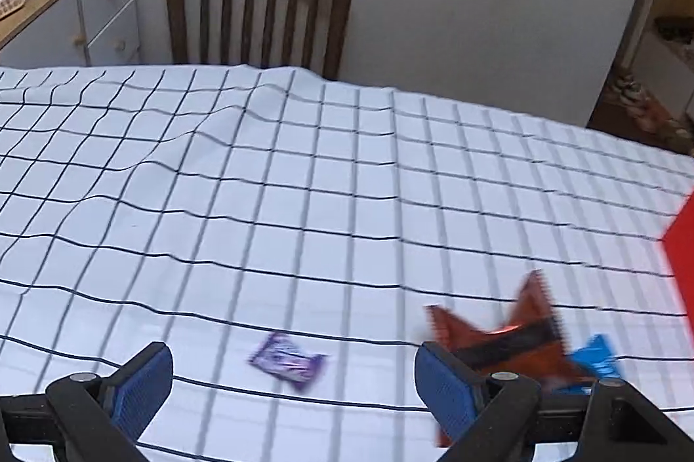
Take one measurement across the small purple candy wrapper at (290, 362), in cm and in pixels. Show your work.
Real size ≈ 4.0 cm
Opposite edges: (260, 345), (316, 377)
Size in the image = sqrt((316 - 260)^2 + (377 - 345)^2) = 64 px
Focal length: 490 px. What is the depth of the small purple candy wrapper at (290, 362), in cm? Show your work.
Depth = focal length * real size / size in the image = 490 * 4.0 / 64 = 30.6 cm
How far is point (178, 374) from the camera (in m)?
0.284
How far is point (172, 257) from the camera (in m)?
0.345
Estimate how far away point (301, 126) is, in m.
0.466
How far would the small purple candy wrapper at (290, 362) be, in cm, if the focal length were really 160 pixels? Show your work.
Depth = focal length * real size / size in the image = 160 * 4.0 / 64 = 10.0 cm
